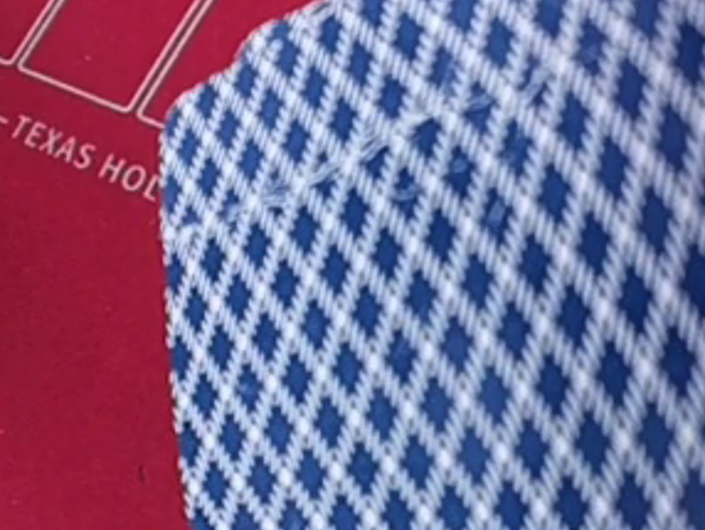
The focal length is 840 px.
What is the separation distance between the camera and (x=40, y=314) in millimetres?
171

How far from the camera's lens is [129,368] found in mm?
165

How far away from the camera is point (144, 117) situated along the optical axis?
17.9 centimetres

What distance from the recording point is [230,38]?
18.1cm

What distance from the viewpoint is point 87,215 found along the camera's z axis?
175mm

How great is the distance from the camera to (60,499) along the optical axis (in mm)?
160

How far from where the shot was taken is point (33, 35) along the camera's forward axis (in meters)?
0.190

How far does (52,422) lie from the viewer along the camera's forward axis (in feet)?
0.538
